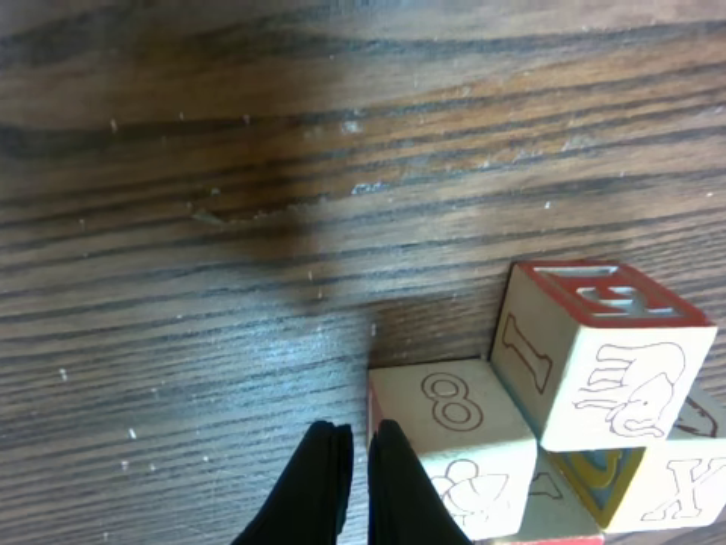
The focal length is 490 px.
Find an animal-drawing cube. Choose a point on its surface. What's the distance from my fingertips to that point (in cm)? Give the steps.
Where the fingertips would meet: at (338, 447), depth ≈ 9.5 cm
Animal-drawing cube: at (602, 342), depth ≈ 9.1 cm
Forward = object depth - fingertip depth = 9.1 - 9.5 = -0.4 cm
Right of the fingertips ≈ 4.9 cm
Down from the fingertips ≈ -2.1 cm
Distance = √(forward² + right² + down²) = √((-0.4)² + 4.9² + (-2.1)²) = 5.3 cm
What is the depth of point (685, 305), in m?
0.100
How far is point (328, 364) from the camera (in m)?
0.121
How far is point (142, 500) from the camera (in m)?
0.132
